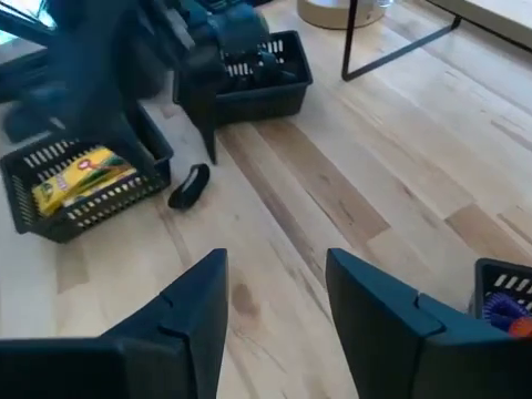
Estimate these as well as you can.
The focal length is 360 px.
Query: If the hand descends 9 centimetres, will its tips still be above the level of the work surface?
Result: Yes
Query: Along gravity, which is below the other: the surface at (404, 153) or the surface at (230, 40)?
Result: Of the surface at (404, 153) and the surface at (230, 40), the surface at (404, 153) is lower.
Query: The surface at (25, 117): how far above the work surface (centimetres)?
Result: The surface at (25, 117) is 16.6 centimetres above the work surface.
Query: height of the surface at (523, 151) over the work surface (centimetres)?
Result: The surface at (523, 151) is 0.0 centimetres above the work surface.
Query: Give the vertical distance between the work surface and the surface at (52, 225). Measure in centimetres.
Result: Relative to the work surface, the height of the surface at (52, 225) is 3.2 centimetres.
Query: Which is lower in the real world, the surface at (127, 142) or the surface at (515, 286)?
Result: Of the surface at (127, 142) and the surface at (515, 286), the surface at (515, 286) is lower.
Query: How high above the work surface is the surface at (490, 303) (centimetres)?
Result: The surface at (490, 303) is 3.5 centimetres above the work surface.
